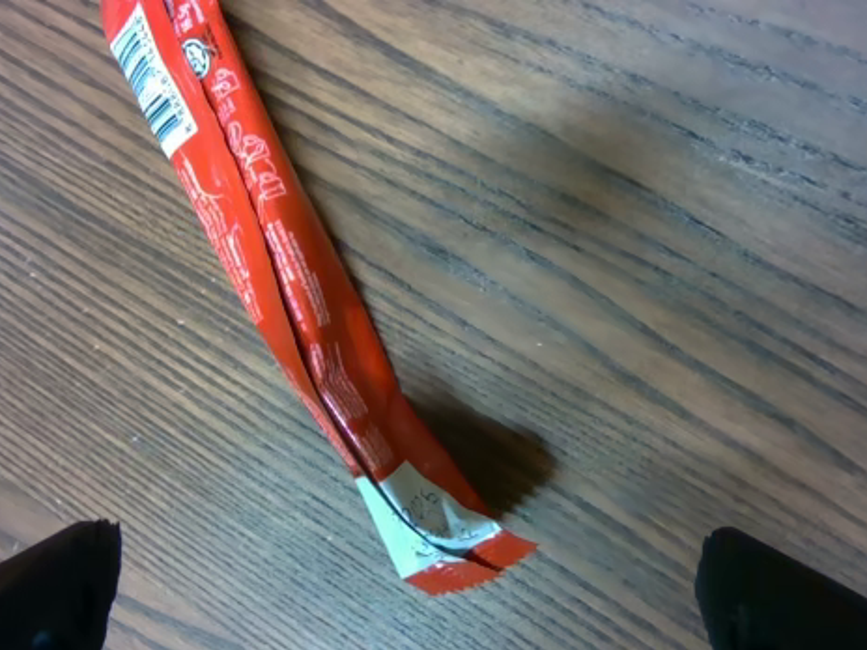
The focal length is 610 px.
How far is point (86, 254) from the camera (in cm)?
15.7
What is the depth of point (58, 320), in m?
0.164
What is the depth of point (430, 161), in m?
0.127
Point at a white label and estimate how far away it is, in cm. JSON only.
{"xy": [430, 529], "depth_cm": 11.9}
